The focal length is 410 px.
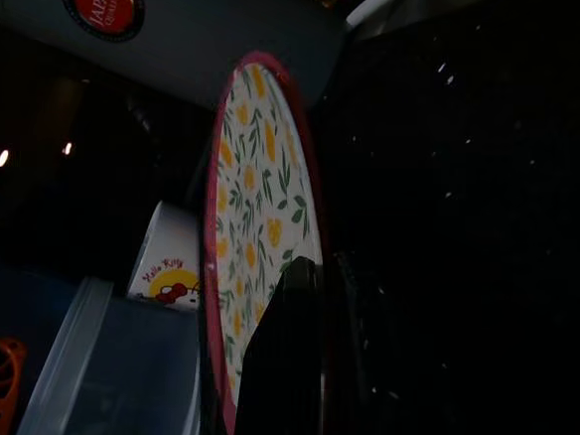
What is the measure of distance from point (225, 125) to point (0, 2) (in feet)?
0.601

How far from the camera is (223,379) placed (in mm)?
231

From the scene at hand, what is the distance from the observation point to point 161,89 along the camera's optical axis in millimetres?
325

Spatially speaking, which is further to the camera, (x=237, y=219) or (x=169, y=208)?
(x=169, y=208)

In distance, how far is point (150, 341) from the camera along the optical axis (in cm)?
33.2

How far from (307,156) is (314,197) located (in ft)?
0.042

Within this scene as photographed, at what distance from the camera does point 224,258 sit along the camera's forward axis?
0.249 meters

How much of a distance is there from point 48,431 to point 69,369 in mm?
36

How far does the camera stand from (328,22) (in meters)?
0.324

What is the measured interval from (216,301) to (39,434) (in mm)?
133

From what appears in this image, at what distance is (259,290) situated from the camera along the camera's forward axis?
0.184 m

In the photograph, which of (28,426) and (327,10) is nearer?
(28,426)

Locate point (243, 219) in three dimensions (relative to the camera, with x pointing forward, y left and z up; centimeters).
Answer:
(21.5, 2.4, -0.1)

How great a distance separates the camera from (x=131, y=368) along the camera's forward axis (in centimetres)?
30.7

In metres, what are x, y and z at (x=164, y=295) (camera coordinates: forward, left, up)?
(0.328, 0.101, -0.063)

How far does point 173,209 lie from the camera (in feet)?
1.150

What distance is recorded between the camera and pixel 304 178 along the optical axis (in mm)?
108

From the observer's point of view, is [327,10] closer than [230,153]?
No

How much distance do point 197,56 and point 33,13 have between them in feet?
0.362

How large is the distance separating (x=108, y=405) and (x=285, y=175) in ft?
0.753

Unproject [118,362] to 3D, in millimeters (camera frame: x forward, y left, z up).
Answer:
(301, 126, -107)
